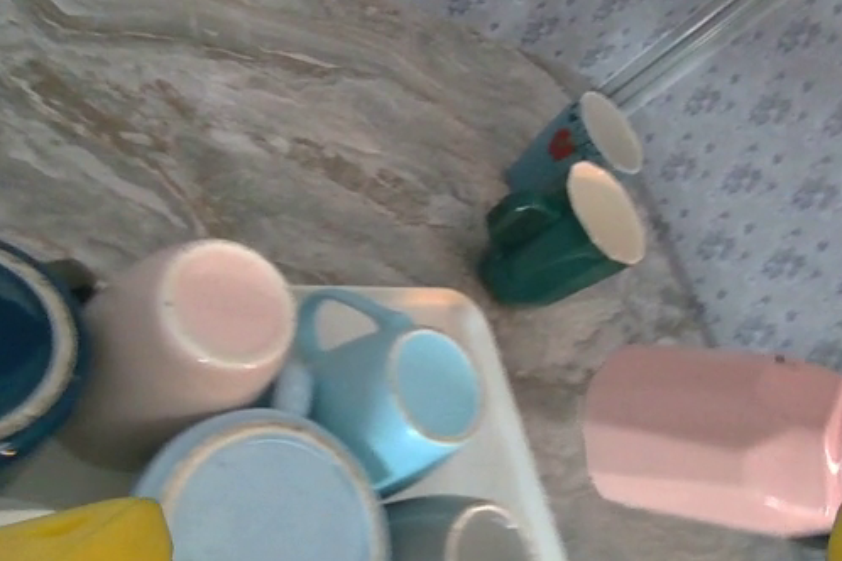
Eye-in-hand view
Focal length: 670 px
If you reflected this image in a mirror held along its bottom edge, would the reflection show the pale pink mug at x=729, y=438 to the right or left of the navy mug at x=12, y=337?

right

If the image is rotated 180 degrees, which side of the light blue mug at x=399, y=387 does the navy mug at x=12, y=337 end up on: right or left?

right

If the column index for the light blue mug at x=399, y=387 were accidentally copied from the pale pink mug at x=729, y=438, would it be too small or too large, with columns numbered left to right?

too large

